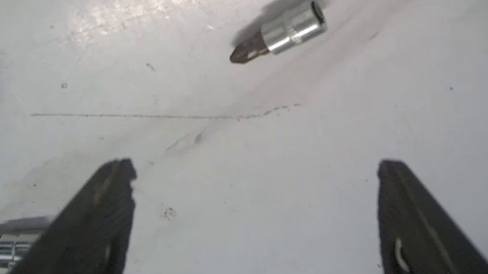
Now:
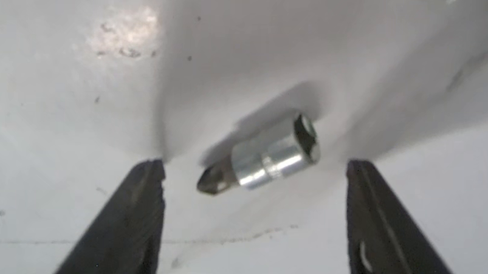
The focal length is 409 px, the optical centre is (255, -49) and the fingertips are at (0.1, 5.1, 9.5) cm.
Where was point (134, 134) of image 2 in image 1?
[186, 14]
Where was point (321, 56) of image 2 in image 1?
out of view
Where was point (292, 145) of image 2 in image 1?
[310, 17]
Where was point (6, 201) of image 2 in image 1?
[70, 74]
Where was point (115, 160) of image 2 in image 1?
[168, 38]
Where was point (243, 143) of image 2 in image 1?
[269, 22]
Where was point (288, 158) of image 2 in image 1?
[307, 27]
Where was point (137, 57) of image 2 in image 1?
out of view
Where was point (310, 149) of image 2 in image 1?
[322, 23]
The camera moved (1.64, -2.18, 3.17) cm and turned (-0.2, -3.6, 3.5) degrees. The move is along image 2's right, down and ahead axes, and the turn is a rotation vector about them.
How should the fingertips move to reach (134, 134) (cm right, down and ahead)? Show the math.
In image 1: (186, 14)
Lens distortion: small
Corrected for the turn = (186, 14) rotated by (0.2, 3.6, -3.5) degrees = (216, 15)
Parallax in y = 15 − 134 = -119 px
Pixels from centre = 15 − (-49) = 64 px
Depth = (focal length × move down − pixels from centre × move ahead) ÷ parallax = (409 × (-2.18) − 64 × 3.17) ÷ (-119) = (-891.62 − 202.88) ÷ (-119) = -1094.5 ÷ (-119) = 9.2 cm
Right of the camera ≈ -2.8 cm
Down from the camera ≈ 3.9 cm
Offset = (right, down, depth) − fingertips = (-2.8, 3.9, 9.2) − (0.1, 5.1, 9.5) = (-2.9, -1.2, -0.3) cm
If I closed now, would that point be between the fingertips? maybe
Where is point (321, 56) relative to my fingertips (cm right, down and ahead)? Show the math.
In image 1: out of view, so can't triangulate
Estimated depth ≈ 8.7 cm
Right of the camera = (x − centre x) × depth ÷ focal length = (321 − 255) × 8.7 ÷ 409 = 1.4 cm
Down from the camera = (y − centre y) × depth ÷ focal length = (56 − (-49)) × 8.7 ÷ 409 = 2.2 cm
Offset = (right, down, depth) − fingertips = (1.4, 2.2, 8.7) − (0.1, 5.1, 9.5) = (1.3, -2.9, -0.8) cm
If I closed now, would that point be between the fingertips? no
